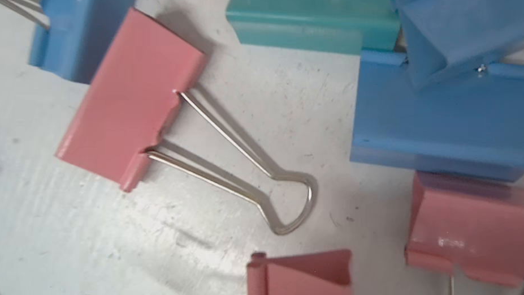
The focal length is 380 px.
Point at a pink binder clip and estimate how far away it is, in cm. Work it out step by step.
Location: (151, 67)
Edges: (92, 81), (314, 194)
Apparent size = √((314 − 92)² + (194 − 81)²) = 249 px
Actual size ≈ 7.5 cm
Distance = focal length × actual size / apparent size = 380 × 7.5 / 249 = 11.4 cm
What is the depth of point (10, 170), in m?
0.137
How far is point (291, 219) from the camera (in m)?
0.122
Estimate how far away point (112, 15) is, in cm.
11.9
